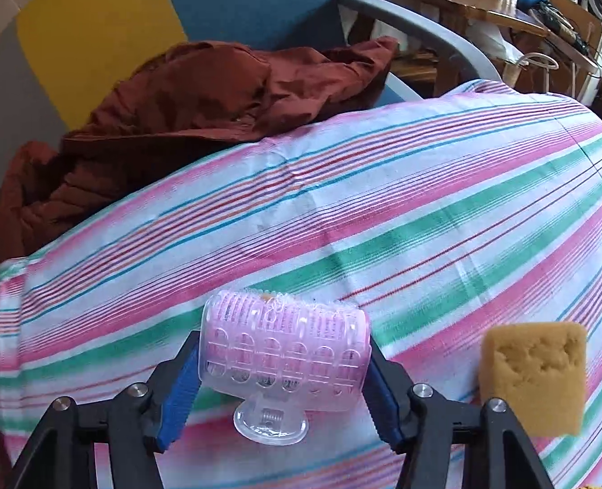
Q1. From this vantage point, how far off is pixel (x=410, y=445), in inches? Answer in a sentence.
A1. Relative to the camera, pixel (x=410, y=445) sits at a depth of 2.2 inches.

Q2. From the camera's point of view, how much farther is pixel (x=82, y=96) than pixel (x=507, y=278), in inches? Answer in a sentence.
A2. The camera's distance to pixel (x=82, y=96) is greater than its distance to pixel (x=507, y=278) by 13.0 inches.

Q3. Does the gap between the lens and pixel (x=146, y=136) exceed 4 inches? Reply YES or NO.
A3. YES

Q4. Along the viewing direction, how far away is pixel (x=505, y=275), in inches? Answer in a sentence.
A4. Looking through the camera, pixel (x=505, y=275) is about 5.0 inches away.

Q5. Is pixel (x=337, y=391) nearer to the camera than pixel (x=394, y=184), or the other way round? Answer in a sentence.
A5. Pixel (x=394, y=184) and pixel (x=337, y=391) differ in depth, and the closer of them is pixel (x=337, y=391).

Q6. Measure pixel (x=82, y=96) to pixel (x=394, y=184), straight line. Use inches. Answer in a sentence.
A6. The straight-line distance between pixel (x=82, y=96) and pixel (x=394, y=184) is 29.2 inches.

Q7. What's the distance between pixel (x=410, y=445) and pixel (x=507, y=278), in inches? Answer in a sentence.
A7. Taking depth into account, pixel (x=410, y=445) and pixel (x=507, y=278) are 4.6 inches apart.

